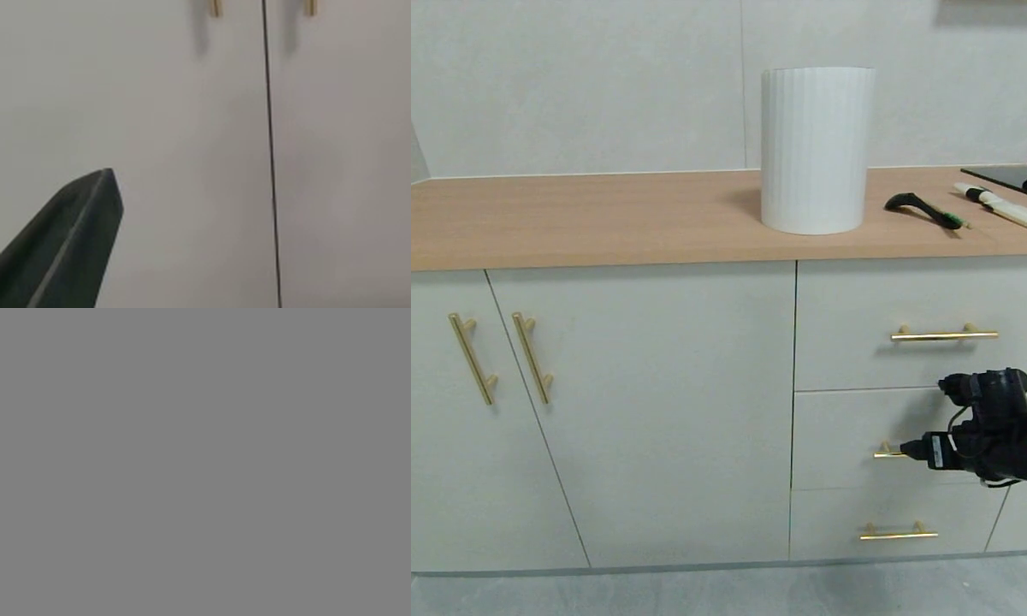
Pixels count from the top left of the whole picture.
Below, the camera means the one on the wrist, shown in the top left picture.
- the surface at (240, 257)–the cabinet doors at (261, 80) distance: 0.235 m.
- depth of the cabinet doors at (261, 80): 0.563 m.
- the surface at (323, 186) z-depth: 0.622 m.
